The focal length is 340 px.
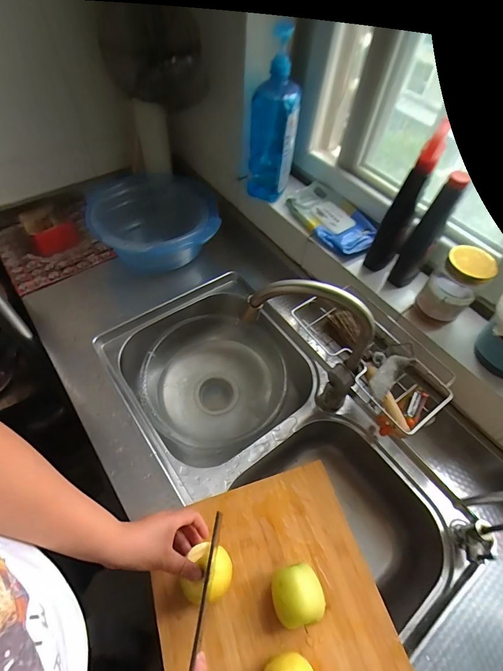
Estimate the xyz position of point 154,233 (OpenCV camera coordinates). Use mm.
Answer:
(-264, -277, 912)

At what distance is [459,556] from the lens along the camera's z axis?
521 millimetres

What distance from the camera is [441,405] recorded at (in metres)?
0.507

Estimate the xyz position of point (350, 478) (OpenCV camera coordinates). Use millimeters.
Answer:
(200, 289, 682)

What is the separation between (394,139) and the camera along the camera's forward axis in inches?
31.24

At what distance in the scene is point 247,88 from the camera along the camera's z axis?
68.7 centimetres

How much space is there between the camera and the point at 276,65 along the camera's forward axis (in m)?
0.599

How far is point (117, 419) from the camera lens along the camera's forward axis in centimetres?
59.2

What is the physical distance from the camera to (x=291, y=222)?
0.736 metres

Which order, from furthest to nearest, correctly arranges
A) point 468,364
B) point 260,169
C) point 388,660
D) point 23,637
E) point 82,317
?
point 82,317 > point 260,169 > point 468,364 > point 388,660 > point 23,637

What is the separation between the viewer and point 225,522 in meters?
0.504

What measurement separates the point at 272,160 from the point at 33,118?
47.9cm

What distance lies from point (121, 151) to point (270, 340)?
24.57 inches

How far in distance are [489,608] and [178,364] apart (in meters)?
0.703

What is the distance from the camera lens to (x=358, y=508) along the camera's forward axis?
66.7 centimetres

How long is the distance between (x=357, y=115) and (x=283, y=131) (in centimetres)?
15.0

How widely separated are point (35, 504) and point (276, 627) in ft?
1.139

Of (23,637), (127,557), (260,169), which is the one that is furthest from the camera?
(260,169)

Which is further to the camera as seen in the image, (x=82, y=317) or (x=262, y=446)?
(x=82, y=317)

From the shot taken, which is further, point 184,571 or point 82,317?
point 82,317

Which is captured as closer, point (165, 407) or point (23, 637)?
point (23, 637)

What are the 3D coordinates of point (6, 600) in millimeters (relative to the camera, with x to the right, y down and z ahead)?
(-151, 163, 207)
